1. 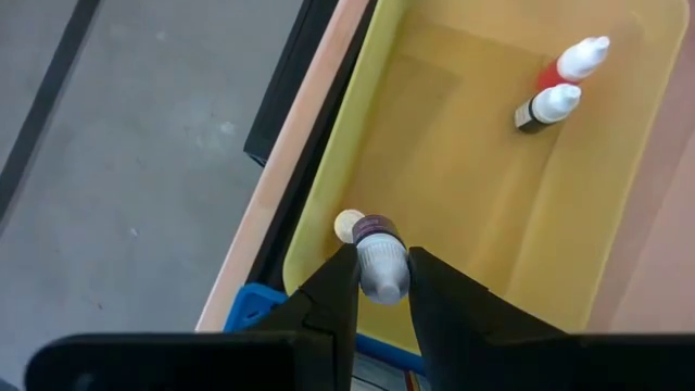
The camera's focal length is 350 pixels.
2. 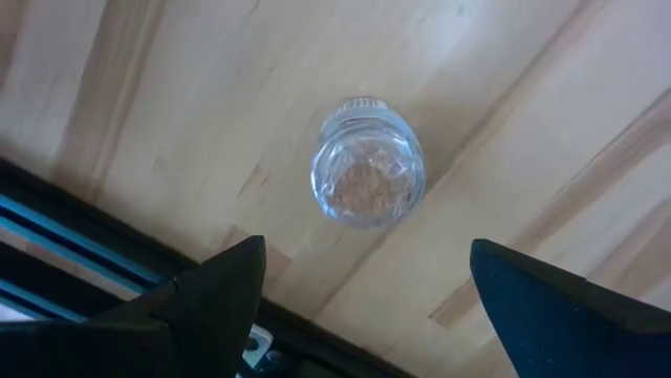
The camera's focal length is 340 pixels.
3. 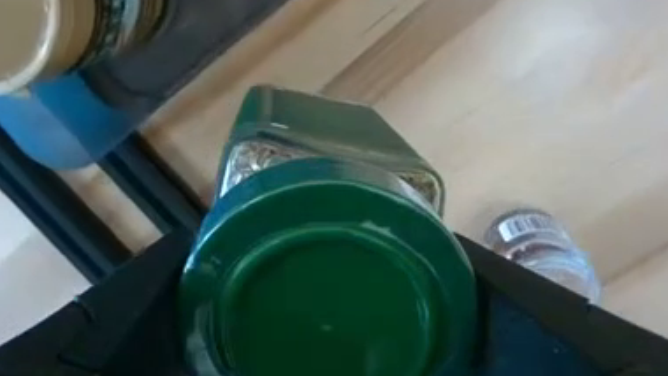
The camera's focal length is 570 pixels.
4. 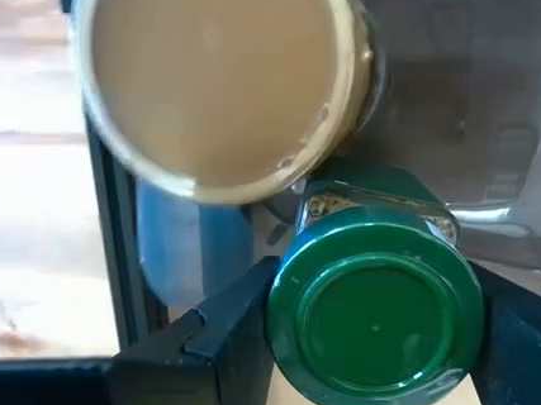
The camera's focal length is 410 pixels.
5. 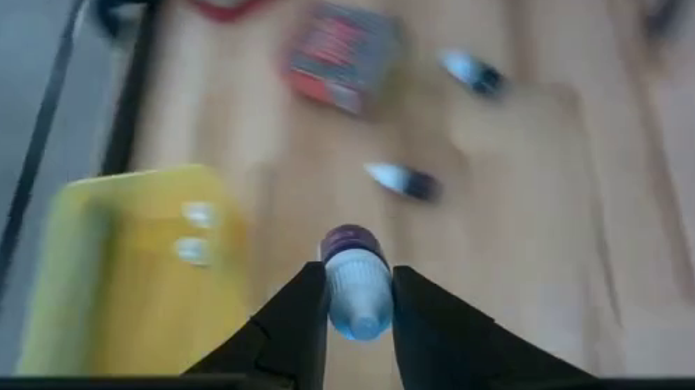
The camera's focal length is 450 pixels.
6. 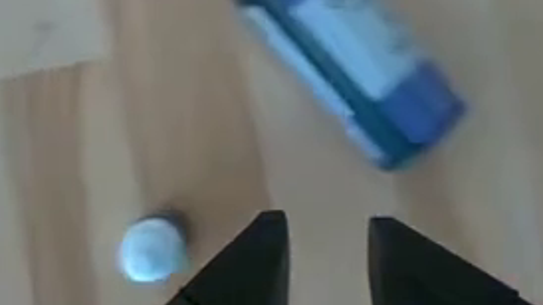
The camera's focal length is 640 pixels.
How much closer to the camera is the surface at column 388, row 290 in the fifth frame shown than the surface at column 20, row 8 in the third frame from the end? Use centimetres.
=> 13.4 cm.
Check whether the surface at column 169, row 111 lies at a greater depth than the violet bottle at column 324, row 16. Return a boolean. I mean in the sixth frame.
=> True
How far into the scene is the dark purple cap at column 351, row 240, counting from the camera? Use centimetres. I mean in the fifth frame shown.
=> About 12.1 cm.
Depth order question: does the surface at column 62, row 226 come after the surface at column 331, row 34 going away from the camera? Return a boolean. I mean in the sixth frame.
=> True
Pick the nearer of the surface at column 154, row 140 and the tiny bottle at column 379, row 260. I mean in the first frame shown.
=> The tiny bottle at column 379, row 260.
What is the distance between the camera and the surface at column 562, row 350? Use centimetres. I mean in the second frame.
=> About 7.0 cm.
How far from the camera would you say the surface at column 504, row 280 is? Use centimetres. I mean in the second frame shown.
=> About 8.8 cm.
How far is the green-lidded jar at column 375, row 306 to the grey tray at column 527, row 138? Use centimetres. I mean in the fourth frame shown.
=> About 13.7 cm.
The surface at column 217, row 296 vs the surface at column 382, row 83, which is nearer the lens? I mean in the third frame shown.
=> The surface at column 217, row 296.
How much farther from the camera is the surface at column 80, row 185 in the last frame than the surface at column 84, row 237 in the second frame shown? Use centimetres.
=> 4.8 cm.
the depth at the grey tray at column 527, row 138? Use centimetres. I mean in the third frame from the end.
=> About 16.5 cm.
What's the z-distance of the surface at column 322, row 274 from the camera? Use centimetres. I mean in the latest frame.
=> About 22.7 cm.
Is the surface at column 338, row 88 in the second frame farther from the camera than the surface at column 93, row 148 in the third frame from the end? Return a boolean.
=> False
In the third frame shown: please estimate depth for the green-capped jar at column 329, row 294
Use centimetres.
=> About 8.2 cm.
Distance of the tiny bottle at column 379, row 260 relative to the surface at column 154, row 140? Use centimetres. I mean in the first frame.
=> About 121.0 cm.
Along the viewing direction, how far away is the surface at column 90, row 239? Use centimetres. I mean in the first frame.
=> About 112.5 cm.
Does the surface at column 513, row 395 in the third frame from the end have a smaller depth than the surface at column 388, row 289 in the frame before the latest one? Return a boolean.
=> True
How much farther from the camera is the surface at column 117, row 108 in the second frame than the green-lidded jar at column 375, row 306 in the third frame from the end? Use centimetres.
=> 8.8 cm.
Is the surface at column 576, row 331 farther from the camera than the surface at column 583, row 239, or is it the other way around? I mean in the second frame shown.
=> The surface at column 583, row 239.
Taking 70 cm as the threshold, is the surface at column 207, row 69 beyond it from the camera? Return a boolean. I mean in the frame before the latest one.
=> False
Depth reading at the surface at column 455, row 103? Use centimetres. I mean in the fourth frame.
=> About 17.2 cm.
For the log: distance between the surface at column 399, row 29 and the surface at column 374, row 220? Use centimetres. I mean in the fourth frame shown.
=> About 13.1 cm.
